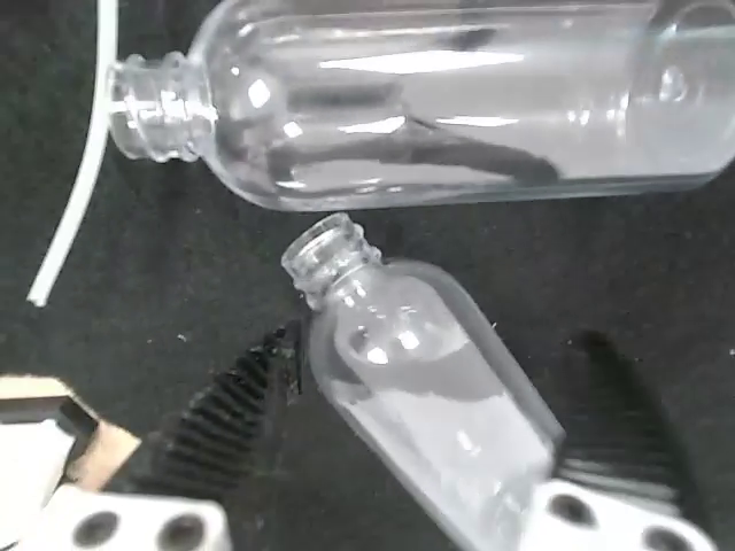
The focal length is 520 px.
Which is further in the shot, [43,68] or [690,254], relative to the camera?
[690,254]

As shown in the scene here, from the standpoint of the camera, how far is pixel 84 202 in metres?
0.107

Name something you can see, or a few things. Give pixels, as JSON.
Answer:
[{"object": "small uncapped bottle", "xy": [425, 392]}]

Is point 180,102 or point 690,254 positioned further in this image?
point 690,254

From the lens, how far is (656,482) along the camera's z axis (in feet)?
0.256

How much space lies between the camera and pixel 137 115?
9.2 centimetres

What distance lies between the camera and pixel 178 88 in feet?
0.297

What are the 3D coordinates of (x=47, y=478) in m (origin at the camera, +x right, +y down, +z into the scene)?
(-0.090, 0.060, 0.150)

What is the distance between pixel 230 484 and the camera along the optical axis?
0.086m

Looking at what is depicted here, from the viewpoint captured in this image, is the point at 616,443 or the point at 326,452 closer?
the point at 616,443

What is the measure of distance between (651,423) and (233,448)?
0.237 ft

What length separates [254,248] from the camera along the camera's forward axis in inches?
5.13

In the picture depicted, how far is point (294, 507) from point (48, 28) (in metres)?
0.144

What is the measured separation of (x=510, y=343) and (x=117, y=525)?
104mm

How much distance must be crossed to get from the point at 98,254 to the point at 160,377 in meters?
0.037

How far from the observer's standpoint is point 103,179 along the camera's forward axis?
0.402ft

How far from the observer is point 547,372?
0.148 m

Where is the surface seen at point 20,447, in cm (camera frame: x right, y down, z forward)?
(-9.6, 5.0, 14.7)
